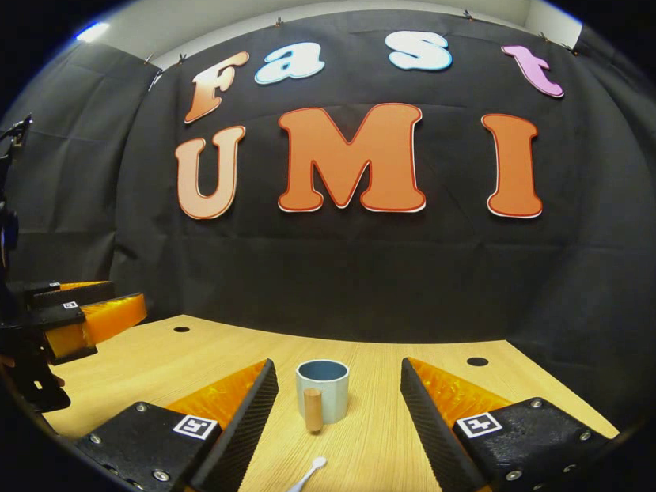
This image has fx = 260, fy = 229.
real distance the pale blue cup near [328, 387] to point [263, 274] (centimeters) = 49.7
real distance point [164, 216] to point [466, 144] (centimeters) = 104.7
real distance point [337, 156] to point [192, 411] (centimeters) = 65.0
real distance point [230, 132] to point [349, 75] (centimeters) = 42.1
point [192, 411] depth estimate (centimeters) = 7.8
depth reading for the pale blue cup near [328, 387] (centimeters) = 28.7
depth to point [263, 274] (centimeters) = 73.0
